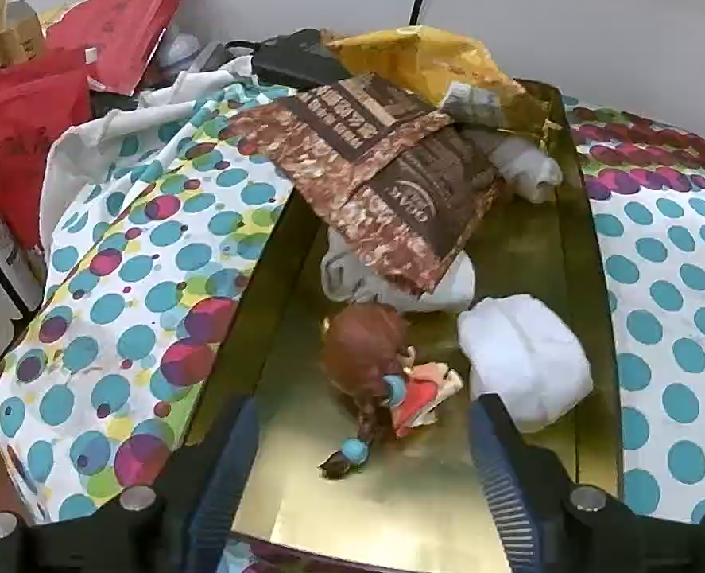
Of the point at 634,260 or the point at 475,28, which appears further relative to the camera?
the point at 475,28

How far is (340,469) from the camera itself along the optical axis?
0.649ft

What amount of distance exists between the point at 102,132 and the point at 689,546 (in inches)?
17.45

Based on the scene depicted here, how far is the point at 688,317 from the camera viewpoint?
0.247 m

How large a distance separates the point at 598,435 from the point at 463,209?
0.118 metres

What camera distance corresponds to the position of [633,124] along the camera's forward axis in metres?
0.392

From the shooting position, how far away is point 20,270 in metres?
0.433

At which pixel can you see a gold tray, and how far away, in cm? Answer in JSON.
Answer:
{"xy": [283, 439], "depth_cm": 21.3}

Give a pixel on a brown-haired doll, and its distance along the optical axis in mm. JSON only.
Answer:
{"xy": [370, 360], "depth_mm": 195}

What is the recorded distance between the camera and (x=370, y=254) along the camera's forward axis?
0.194m

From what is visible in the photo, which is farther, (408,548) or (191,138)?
(191,138)

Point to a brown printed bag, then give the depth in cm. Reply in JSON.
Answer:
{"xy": [394, 168], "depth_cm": 20.8}

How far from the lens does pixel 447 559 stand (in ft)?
0.574

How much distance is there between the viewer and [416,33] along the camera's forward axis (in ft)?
0.775

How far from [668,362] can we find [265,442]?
0.217 m

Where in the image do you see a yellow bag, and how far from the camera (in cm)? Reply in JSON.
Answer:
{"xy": [418, 56], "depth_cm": 24.4}

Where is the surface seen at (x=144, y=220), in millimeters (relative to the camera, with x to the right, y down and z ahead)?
(-150, -47, 326)

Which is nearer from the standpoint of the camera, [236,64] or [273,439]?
[273,439]

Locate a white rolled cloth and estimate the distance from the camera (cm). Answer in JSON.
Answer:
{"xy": [529, 360], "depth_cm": 18.2}

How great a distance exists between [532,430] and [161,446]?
0.171 metres

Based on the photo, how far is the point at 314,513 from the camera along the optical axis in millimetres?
191

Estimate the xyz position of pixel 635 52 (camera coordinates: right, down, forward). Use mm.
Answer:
(268, -220, 367)
